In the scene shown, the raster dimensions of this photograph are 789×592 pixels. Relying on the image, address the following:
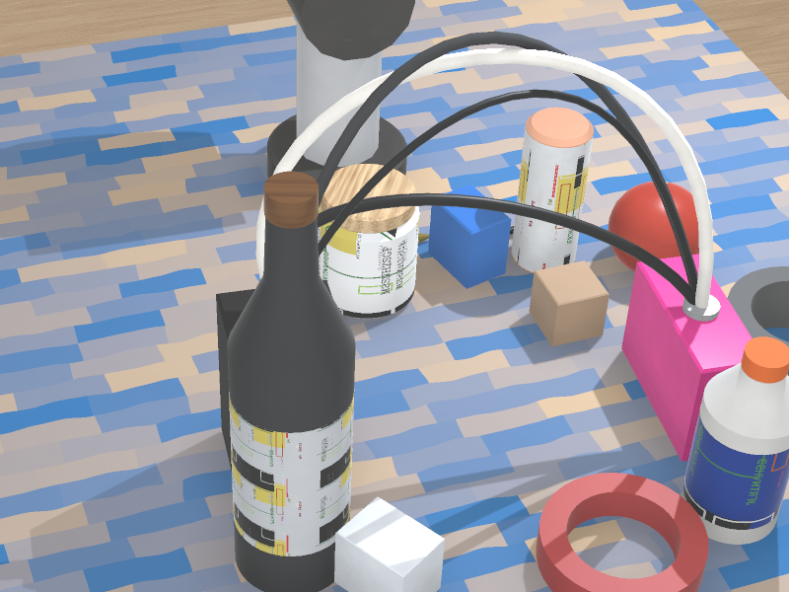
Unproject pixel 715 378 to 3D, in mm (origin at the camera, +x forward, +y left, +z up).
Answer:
(1046, -212, -54)

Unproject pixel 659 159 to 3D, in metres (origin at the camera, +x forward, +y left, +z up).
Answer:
(1.428, -0.239, 0.123)

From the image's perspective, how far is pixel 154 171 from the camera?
54.44 inches

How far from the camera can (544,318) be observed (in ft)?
4.025

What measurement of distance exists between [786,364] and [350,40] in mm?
445

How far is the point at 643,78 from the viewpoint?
1532mm

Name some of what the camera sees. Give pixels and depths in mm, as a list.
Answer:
- can (551, 185): 1230 mm

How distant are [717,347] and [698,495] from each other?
0.343 feet

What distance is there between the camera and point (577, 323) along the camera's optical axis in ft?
3.996

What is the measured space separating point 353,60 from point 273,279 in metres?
0.427

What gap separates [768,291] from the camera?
4.019ft

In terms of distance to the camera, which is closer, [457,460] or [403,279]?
[457,460]

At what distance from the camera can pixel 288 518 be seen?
97.9 cm

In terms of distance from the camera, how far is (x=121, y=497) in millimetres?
1088

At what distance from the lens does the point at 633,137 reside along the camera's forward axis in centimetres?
105.6

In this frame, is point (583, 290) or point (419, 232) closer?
point (583, 290)

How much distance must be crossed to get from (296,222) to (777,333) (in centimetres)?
53.2
